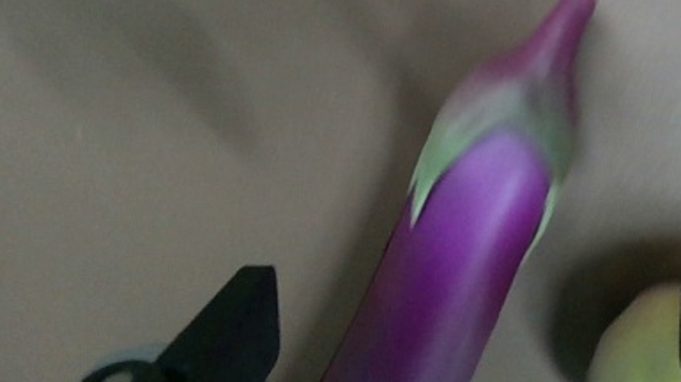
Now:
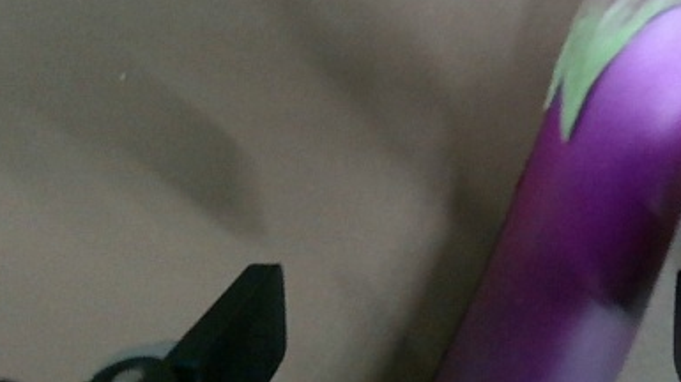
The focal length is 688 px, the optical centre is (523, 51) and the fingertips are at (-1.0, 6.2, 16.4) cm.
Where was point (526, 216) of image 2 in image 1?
[385, 280]
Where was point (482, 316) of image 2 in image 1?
[348, 351]
